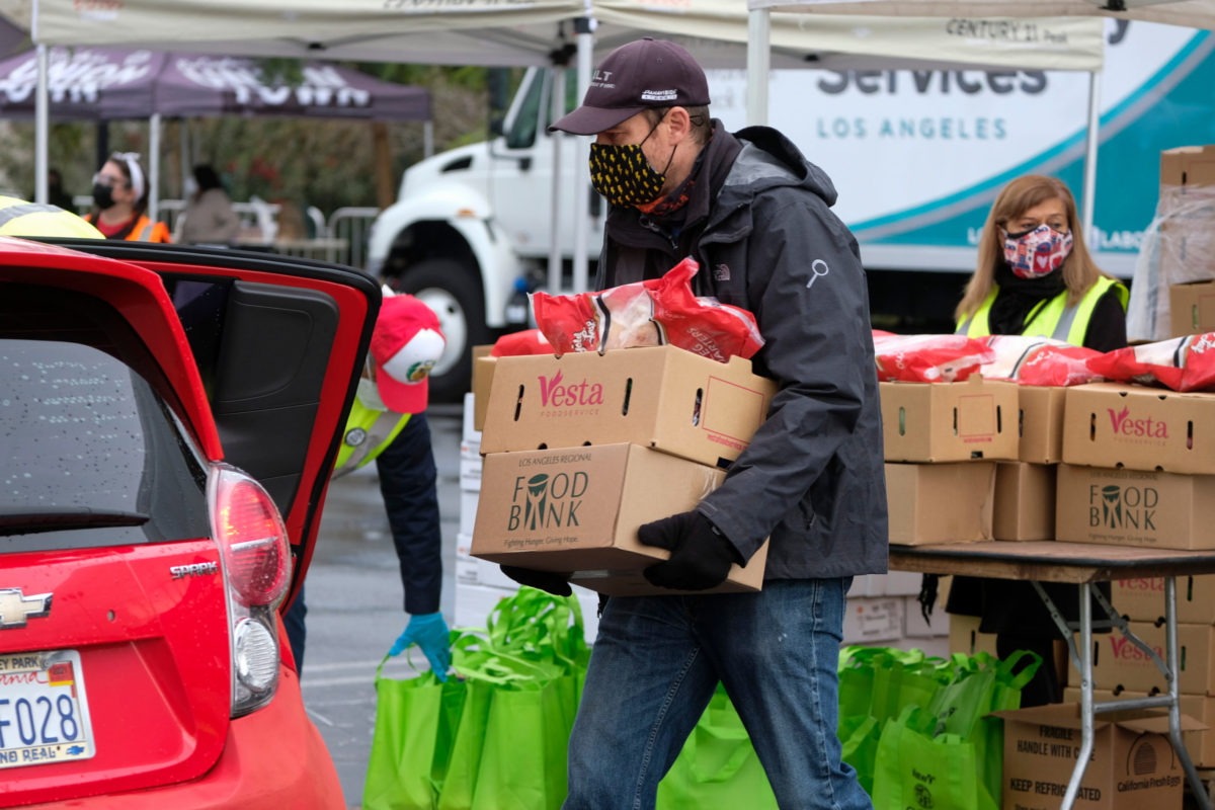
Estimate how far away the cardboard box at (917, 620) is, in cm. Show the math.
Edges: (904, 617), (949, 617)
Actual size: about 16.7 cm
Size in the image = 949 - 904 = 45 px
Focal length: about 2980 px
Distance = focal length * actual size / size in the image = 2980 * 16.7 / 45 = 1105.9 cm
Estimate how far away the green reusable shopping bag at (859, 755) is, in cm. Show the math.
Edges: (873, 717), (863, 789)
Actual size: about 20.5 cm
Size in the image = sqrt((873 - 863)^2 + (789 - 717)^2) = 73 px
Distance = focal length * actual size / size in the image = 2980 * 20.5 / 73 = 836.8 cm
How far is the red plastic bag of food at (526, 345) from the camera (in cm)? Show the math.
Edges: (490, 353), (554, 349)
Actual size: about 16.2 cm
Size in the image = sqrt((554 - 490)^2 + (353 - 349)^2) = 64 px
Distance = focal length * actual size / size in the image = 2980 * 16.2 / 64 = 754.3 cm
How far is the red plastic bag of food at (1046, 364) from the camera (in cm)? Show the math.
Edges: (979, 372), (1099, 375)
Actual size: about 33.6 cm
Size in the image = sqrt((1099 - 979)^2 + (375 - 372)^2) = 120 px
Distance = focal length * actual size / size in the image = 2980 * 33.6 / 120 = 834.4 cm
